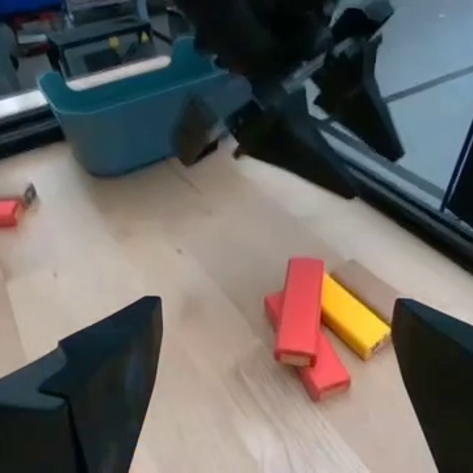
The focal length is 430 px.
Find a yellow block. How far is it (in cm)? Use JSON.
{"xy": [350, 319], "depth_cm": 27.3}
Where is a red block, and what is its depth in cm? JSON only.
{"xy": [297, 334], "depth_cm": 25.0}
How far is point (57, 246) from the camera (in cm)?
36.9
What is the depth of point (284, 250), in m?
0.346
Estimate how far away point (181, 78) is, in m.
0.548
